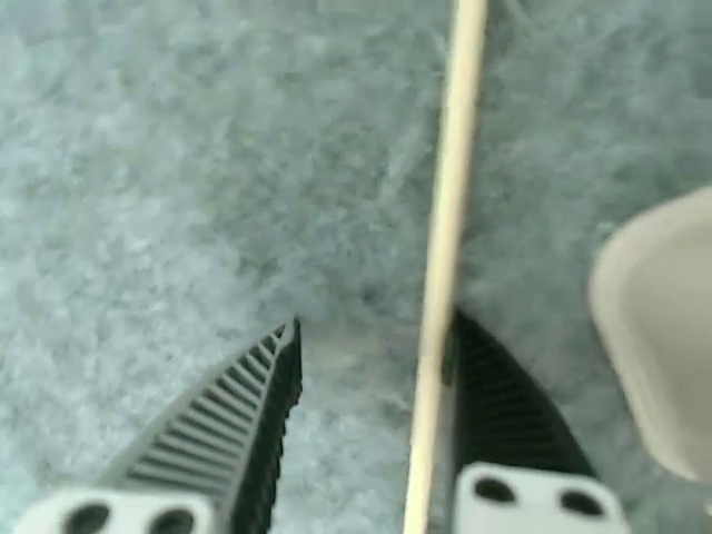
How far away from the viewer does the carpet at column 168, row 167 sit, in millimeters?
about 117 millimeters

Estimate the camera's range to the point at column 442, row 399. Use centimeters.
about 12.5 centimeters

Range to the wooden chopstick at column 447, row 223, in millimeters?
about 115 millimeters

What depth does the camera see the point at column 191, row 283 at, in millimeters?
about 124 millimeters

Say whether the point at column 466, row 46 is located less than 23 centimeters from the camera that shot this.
yes

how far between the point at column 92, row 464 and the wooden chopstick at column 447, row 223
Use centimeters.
about 11.6 centimeters

